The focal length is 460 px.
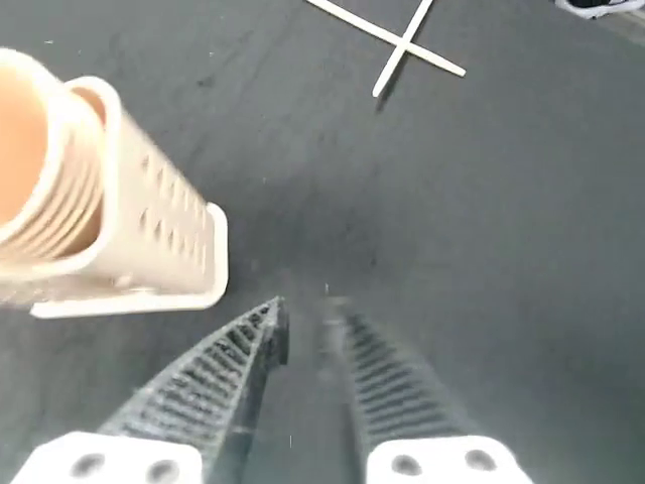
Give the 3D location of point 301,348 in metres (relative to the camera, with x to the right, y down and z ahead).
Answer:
(-0.010, 0.072, 0.294)

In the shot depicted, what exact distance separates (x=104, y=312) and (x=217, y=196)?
108 mm

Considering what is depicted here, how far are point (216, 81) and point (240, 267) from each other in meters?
0.143

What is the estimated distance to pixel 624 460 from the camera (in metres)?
0.271

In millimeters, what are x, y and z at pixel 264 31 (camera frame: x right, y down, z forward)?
(-39, -154, 347)

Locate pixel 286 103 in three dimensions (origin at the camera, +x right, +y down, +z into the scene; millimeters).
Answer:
(-22, -96, 332)

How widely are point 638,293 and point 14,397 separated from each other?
1.342ft

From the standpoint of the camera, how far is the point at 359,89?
32.9cm

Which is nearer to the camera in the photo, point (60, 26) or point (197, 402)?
point (197, 402)

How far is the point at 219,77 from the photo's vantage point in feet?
1.123

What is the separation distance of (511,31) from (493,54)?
22mm

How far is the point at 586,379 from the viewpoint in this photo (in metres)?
0.282

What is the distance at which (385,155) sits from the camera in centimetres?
31.8

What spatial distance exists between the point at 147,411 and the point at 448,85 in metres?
0.303

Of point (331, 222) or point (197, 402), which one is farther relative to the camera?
point (331, 222)

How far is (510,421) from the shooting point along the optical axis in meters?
0.280

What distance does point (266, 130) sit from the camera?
12.95 inches

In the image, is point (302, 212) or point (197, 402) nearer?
point (197, 402)

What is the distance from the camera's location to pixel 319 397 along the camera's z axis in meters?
0.289

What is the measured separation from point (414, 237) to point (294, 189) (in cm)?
8.8

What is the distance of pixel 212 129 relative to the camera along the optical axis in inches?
13.13
